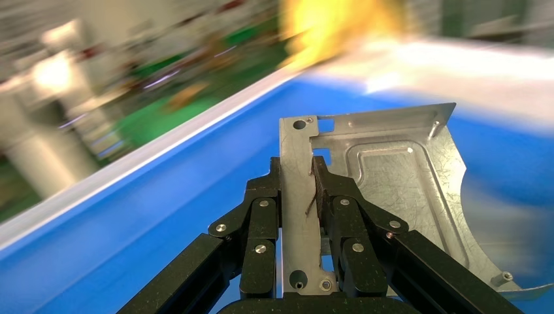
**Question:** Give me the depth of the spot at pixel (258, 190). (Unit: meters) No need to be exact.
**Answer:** 0.13

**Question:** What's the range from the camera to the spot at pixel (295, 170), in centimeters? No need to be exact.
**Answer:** 16

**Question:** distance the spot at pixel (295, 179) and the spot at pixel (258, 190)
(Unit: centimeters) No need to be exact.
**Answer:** 3

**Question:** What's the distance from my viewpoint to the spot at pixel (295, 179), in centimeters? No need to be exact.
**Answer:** 15

